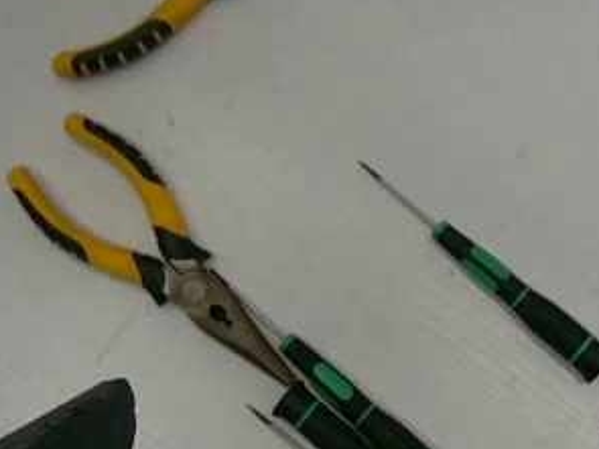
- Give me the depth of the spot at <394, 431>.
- 33.4 centimetres
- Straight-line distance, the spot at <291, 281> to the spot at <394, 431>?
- 8.4 centimetres
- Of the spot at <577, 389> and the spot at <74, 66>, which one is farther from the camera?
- The spot at <74, 66>
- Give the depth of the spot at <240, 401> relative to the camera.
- 35.7 centimetres
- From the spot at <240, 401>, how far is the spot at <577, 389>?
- 15.0 centimetres
